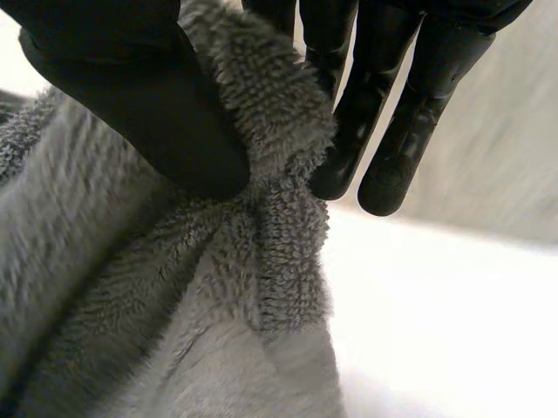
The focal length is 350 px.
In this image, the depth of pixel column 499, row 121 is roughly 50.5 cm.
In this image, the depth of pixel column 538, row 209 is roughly 50.0 cm.
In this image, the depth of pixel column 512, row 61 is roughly 48.0 cm.
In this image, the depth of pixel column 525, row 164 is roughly 49.8 cm.
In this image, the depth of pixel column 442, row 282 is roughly 38.6 cm.
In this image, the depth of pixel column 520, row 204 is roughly 51.2 cm.
